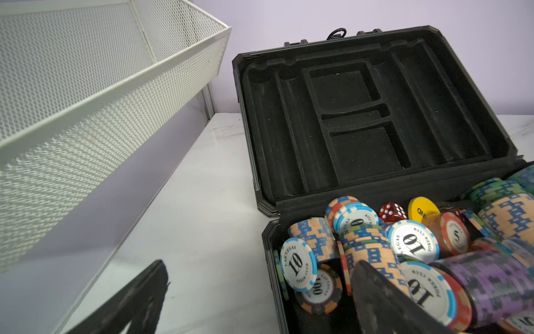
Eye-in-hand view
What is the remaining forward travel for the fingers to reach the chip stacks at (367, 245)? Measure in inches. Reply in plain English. Along the gripper's pointing direction, the chip stacks at (367, 245) lies ahead of the fingertips by 1.9 in.
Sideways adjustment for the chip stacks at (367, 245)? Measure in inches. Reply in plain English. The left-right offset of the chip stacks at (367, 245) with respect to the end effector is 3.4 in right.
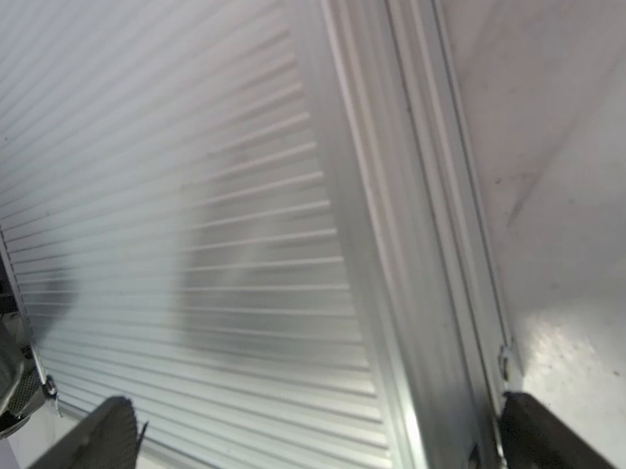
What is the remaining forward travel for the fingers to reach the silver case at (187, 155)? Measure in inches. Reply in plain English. Along the gripper's pointing direction, the silver case at (187, 155) lies ahead of the fingertips by 1.3 in.
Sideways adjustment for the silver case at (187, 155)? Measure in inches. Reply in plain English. The left-right offset of the silver case at (187, 155) with respect to the end effector is 1.3 in left.
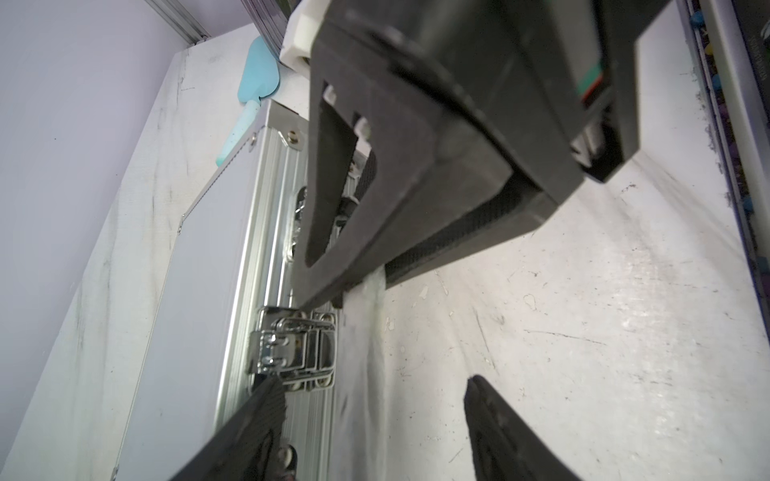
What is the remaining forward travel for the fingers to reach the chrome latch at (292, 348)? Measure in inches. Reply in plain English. Along the gripper's pointing direction, the chrome latch at (292, 348) lies ahead of the fingertips by 0.5 in.
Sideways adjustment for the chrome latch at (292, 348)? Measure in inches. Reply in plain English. The left-right offset of the chrome latch at (292, 348) with respect to the end effector is 1.3 in left.
